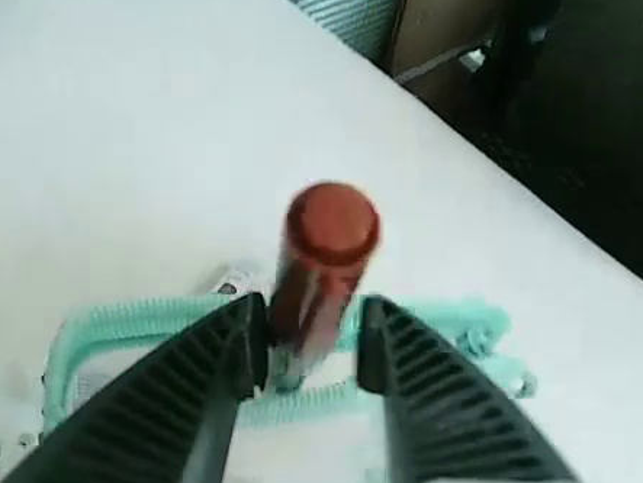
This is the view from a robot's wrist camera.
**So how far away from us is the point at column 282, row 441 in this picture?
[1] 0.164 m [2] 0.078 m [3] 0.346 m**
[3]

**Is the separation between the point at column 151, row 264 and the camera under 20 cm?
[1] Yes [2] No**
[2]

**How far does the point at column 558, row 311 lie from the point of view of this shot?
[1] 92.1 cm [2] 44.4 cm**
[2]

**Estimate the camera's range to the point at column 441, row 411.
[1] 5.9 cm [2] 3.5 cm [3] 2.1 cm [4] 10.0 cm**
[4]

